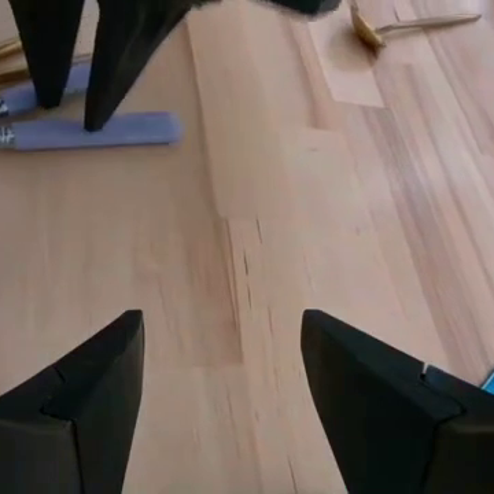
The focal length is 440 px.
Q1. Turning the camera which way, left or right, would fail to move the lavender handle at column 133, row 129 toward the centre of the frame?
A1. right

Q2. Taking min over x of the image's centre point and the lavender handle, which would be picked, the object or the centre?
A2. the object

